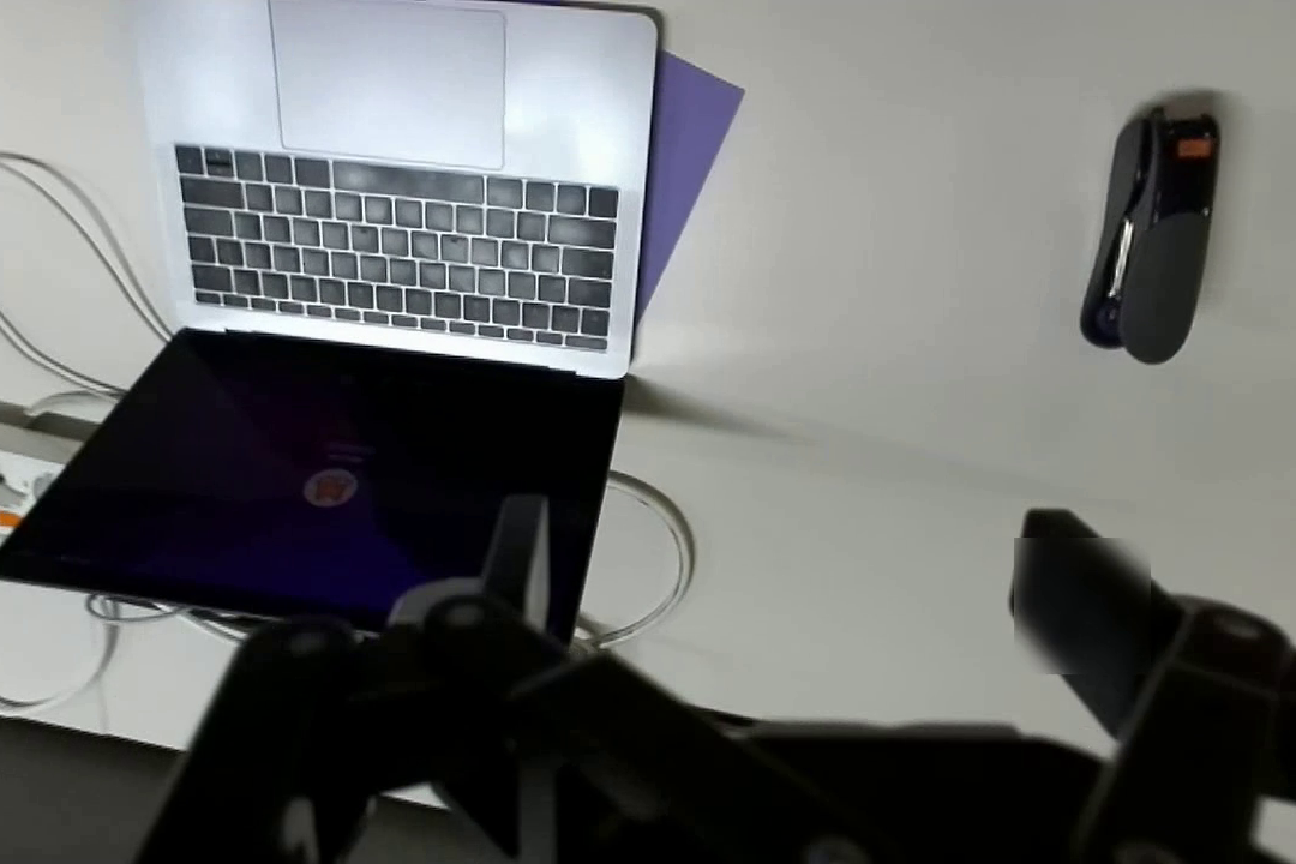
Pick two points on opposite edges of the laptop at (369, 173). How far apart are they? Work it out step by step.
True size ≈ 30.7 cm
Edge pixels: (154, 155), (643, 197)
Size in pixels = √((643 - 154)² + (197 - 155)²) = 491 px
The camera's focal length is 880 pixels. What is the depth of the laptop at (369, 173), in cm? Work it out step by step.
Depth = focal length · true size / size in pixels = 880 · 30.7 / 491 = 55.0 cm
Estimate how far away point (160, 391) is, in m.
0.547
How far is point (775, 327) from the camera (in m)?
0.558
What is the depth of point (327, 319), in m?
0.579
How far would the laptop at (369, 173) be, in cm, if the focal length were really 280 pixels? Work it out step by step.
Depth = focal length · true size / size in pixels = 280 · 30.7 / 491 = 17.5 cm
